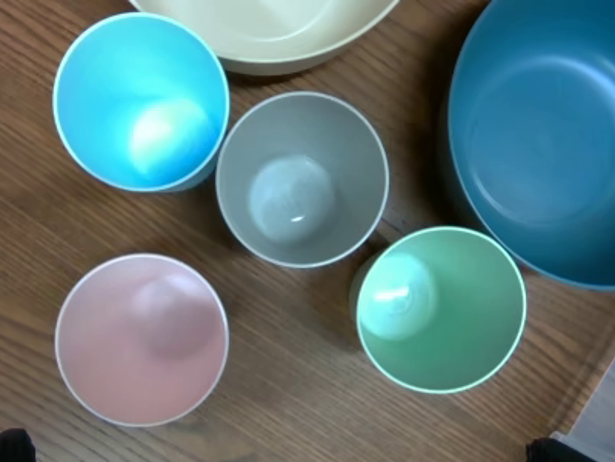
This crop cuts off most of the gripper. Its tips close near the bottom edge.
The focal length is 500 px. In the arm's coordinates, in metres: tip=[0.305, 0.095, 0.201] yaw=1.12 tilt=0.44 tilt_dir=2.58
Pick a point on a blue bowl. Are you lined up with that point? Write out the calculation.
Blue bowl: pixel (611, 94)
Where the gripper would land: (264, 326)
Offset right in the picture ≈ 0.212 m
Offset up in the picture ≈ 0.146 m
Picture right, in the arm's axes = (cos(yaw), sin(yaw)) = (cos(1.12), sin(1.12)) = (0.436, 0.900)
Picture up, in the arm's axes = (-sin(yaw), cos(yaw)) = (-0.900, 0.436)
Move = offset right × picture right + offset up × picture up = 0.212 × (0.436, 0.900) + 0.146 × (-0.900, 0.436) = (-0.039, 0.254) m
Goal = tip + move = (0.305, 0.095) + (-0.039, 0.254) = (0.266, 0.349) m
Length of the move = √((-0.039)² + 0.254²) = 0.257 m
Lined up (within 0.02 m)? 0.257 ≥ 0.02, so no
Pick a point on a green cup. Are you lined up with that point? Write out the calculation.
Green cup: pixel (437, 291)
Where the gripper would land: (264, 326)
Offset right in the picture ≈ 0.105 m
Offset up in the picture ≈ 0.023 m
Picture right, in the arm's axes = (cos(yaw), sin(yaw)) = (cos(1.12), sin(1.12)) = (0.436, 0.900)
Picture up, in the arm's axes = (-sin(yaw), cos(yaw)) = (-0.900, 0.436)
Move = offset right × picture right + offset up × picture up = 0.105 × (0.436, 0.900) + 0.023 × (-0.900, 0.436) = (0.025, 0.105) m
Goal = tip + move = (0.305, 0.095) + (0.025, 0.105) = (0.330, 0.200) m
Length of the move = √(0.025² + 0.105²) = 0.108 m
Lined up (within 0.02 m)? 0.108 ≥ 0.02, so no
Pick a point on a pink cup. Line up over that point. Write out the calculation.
Pink cup: pixel (143, 336)
Where the gripper would land: (264, 326)
Offset right in the picture ≈ -0.071 m
Offset up in the picture ≈ -0.004 m
Picture right, in the arm's axes = (cos(yaw), sin(yaw)) = (cos(1.12), sin(1.12)) = (0.436, 0.900)
Picture up, in the arm's axes = (-sin(yaw), cos(yaw)) = (-0.900, 0.436)
Move = offset right × picture right + offset up × picture up = -0.071 × (0.436, 0.900) + (-0.004) × (-0.900, 0.436) = (-0.027, -0.066) m
Goal = tip + move = (0.305, 0.095) + (-0.027, -0.066) = (0.278, 0.029) m
Length of the move = √((-0.027)² + (-0.066)²) = 0.071 m
Lined up already (within 0.02 m)? 0.071 ≥ 0.02, so no
